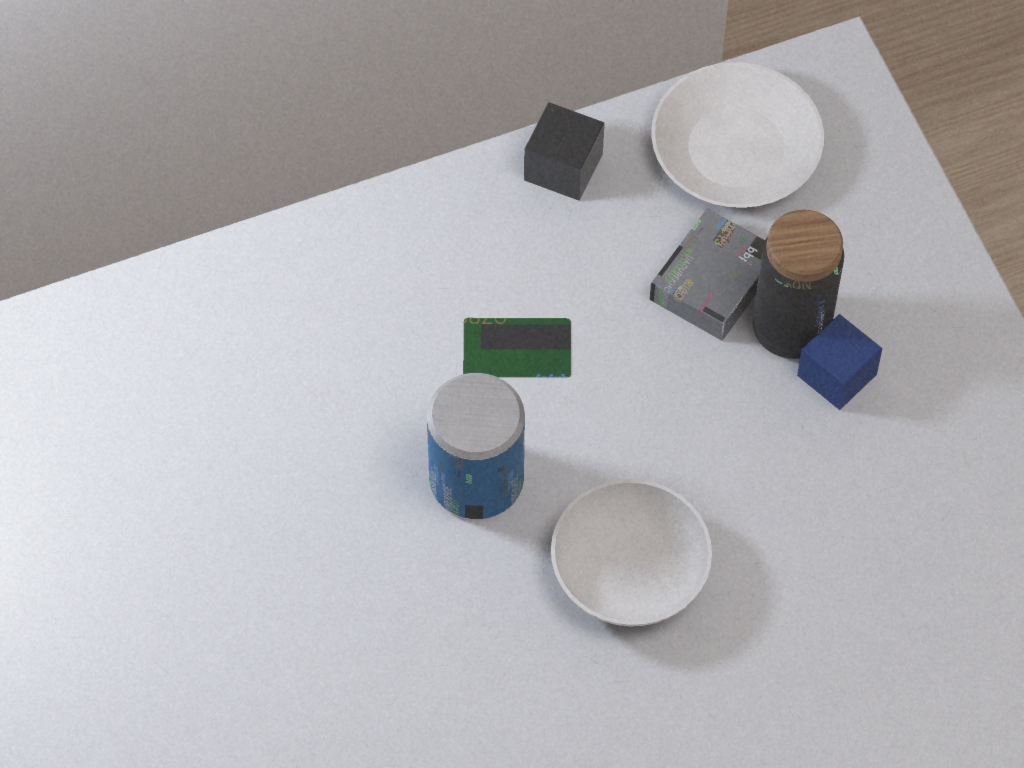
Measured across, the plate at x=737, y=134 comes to 0.14 m.
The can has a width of 0.07 m.
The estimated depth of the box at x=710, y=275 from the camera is 2.61 m.
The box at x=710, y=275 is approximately 0.07 m in width.
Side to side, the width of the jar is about 0.06 m.
